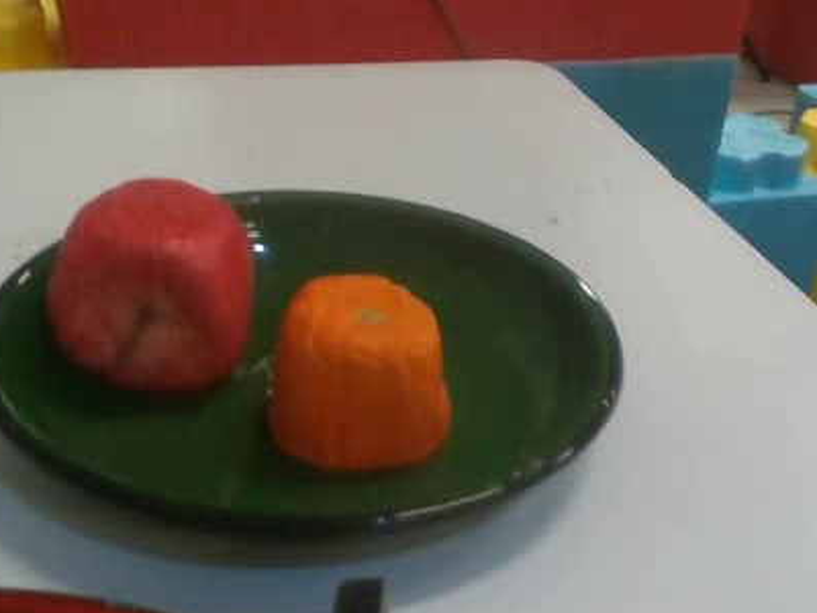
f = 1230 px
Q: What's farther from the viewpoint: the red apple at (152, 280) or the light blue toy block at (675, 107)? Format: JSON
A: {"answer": "light blue toy block"}
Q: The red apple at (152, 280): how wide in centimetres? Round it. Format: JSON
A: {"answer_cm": 7}
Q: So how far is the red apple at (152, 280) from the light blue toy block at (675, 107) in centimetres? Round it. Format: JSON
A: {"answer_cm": 84}
